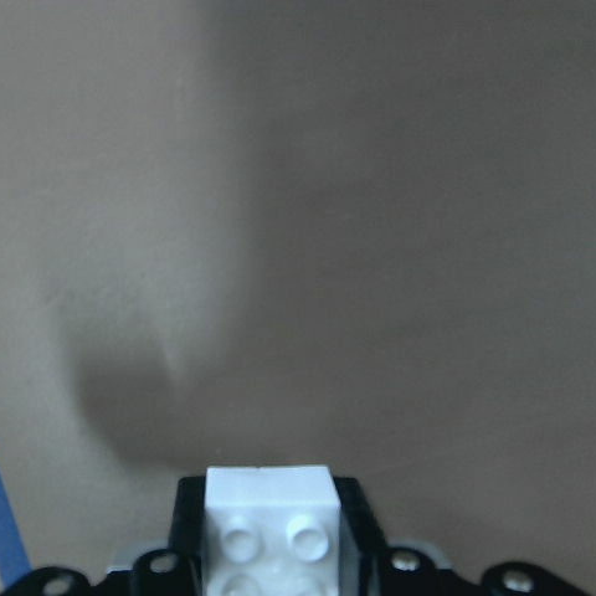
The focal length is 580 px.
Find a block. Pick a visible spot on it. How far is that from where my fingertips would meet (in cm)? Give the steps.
Where the fingertips would meet: at (273, 506), depth ~ 16.0 cm
Block: at (271, 543), depth ~ 13.5 cm
Ahead = object depth - fingertip depth = 13.5 - 16.0 = -2.5 cm
Right of the fingertips ~ -0.3 cm
Down from the fingertips ~ -0.1 cm
Distance = sqrt(ahead**2 + right**2 + down**2) = sqrt((-2.5)**2 + (-0.3)**2 + (-0.1)**2) = 2.5 cm
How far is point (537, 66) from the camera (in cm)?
14.9
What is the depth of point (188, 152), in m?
0.155
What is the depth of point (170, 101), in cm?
15.3
